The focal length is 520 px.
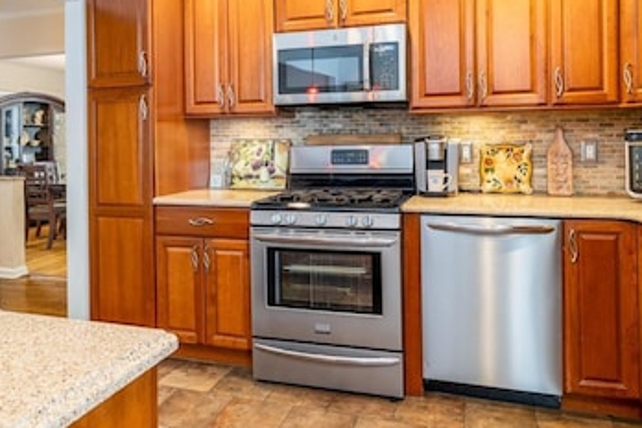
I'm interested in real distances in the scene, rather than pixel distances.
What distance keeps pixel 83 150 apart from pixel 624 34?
2860mm

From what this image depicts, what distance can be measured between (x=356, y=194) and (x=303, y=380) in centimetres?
95

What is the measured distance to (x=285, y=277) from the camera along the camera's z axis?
264 centimetres

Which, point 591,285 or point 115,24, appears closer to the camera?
point 591,285

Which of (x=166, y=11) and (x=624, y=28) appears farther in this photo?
(x=166, y=11)

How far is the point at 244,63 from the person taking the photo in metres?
2.90

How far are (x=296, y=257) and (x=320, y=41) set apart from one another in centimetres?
116

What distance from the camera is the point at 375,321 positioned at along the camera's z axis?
8.22 feet

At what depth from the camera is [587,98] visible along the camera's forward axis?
2.43 meters

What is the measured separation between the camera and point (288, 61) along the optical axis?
9.15ft

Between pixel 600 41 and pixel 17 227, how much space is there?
4963mm

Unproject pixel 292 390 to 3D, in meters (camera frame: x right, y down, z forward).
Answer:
(-0.14, 0.84, 2.66)

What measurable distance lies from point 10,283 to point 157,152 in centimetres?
278

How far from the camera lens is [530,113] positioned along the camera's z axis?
2.77m

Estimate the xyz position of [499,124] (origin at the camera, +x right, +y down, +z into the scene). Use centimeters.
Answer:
(99, -51, 282)

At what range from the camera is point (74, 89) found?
2.91 meters

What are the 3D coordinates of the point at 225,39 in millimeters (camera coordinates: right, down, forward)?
(-556, -1027, 2914)

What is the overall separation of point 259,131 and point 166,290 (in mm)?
1085

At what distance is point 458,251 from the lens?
93.3 inches

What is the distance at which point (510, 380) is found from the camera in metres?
2.41
